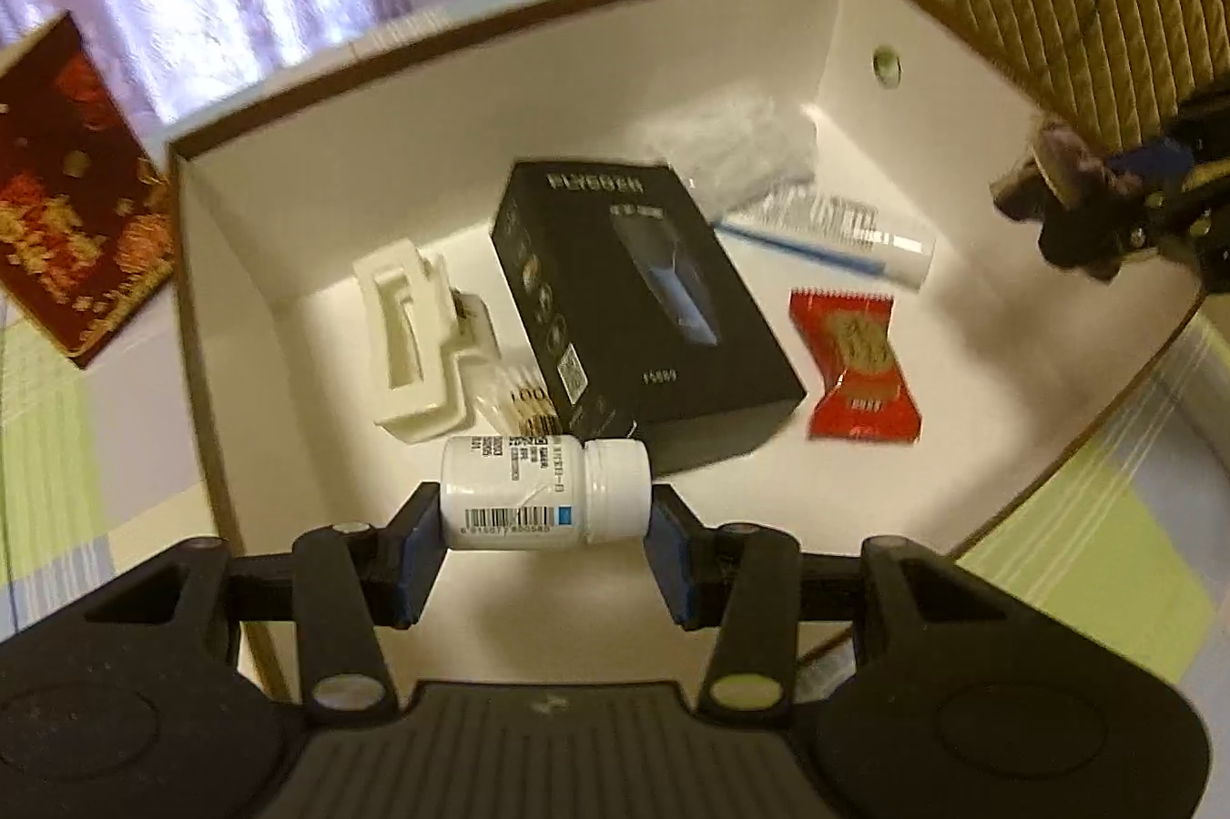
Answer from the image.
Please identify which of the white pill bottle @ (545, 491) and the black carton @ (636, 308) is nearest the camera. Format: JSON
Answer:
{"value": "white pill bottle"}
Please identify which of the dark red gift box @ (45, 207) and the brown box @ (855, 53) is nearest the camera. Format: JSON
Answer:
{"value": "dark red gift box"}
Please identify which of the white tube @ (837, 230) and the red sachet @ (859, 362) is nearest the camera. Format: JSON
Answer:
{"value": "red sachet"}
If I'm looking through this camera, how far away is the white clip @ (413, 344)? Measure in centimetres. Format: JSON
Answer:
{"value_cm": 27.8}
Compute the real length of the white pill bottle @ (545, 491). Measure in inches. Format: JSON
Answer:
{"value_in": 1.8}
